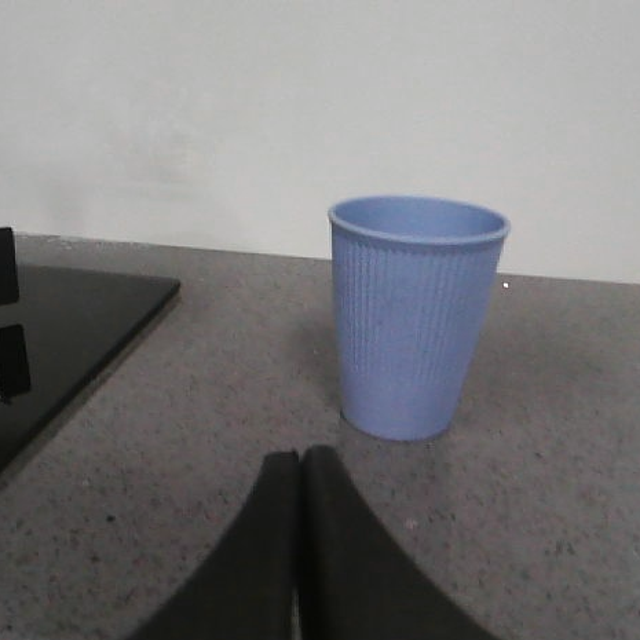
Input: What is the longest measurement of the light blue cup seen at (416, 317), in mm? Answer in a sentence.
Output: The overall length of the light blue cup seen at (416, 317) works out to 122 mm.
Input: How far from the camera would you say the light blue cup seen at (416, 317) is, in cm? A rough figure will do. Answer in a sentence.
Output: Relative to the camera, the light blue cup seen at (416, 317) sits at a depth of 29 cm.
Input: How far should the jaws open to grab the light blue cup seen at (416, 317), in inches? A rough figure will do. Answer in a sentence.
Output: For the light blue cup seen at (416, 317), the width is 3 in.
